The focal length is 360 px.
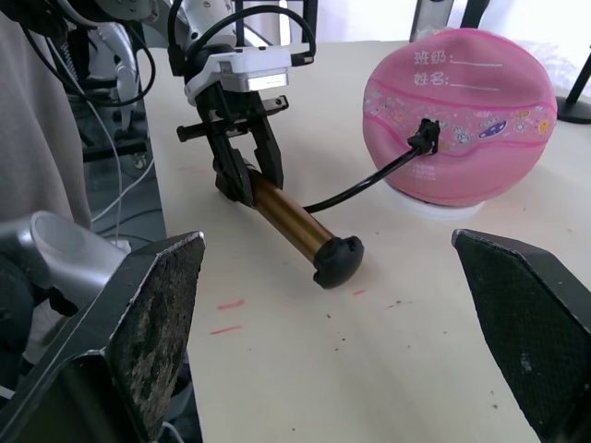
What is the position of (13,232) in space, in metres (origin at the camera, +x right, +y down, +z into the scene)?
(-0.315, 0.013, 0.396)

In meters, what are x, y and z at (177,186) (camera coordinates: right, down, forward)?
(-0.131, -0.036, 0.398)

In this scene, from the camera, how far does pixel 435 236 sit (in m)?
0.347

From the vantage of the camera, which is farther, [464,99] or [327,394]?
[464,99]

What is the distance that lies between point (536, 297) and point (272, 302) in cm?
22.9

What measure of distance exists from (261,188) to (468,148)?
0.185 metres

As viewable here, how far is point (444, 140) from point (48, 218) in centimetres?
44.8

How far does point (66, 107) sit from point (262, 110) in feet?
2.617

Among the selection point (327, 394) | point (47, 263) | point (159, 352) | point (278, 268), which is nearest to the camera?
point (159, 352)

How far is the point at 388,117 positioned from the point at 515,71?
0.115 m

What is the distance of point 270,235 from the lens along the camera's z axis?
0.338 m

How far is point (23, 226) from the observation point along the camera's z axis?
399mm

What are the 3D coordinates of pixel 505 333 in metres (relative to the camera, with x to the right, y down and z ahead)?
(0.046, 0.025, 0.079)

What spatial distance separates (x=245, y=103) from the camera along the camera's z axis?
0.316m

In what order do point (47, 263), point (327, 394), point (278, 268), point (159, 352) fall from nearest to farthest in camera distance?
point (159, 352) < point (327, 394) < point (278, 268) < point (47, 263)

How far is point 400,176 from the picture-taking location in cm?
34.5

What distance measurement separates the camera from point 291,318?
271 millimetres

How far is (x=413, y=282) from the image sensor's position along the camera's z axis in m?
0.302

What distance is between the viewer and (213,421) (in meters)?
0.213

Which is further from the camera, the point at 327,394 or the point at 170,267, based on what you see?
the point at 327,394

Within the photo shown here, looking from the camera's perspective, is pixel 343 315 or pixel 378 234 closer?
pixel 343 315

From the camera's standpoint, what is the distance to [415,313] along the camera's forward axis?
0.911ft
